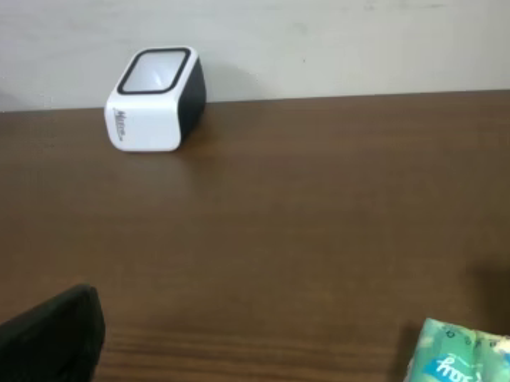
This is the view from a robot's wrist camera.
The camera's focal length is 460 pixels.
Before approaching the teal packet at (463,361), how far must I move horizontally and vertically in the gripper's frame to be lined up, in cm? 7.0 cm to the right, then 12.8 cm down.
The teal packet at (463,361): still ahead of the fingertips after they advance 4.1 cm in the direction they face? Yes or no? Yes.
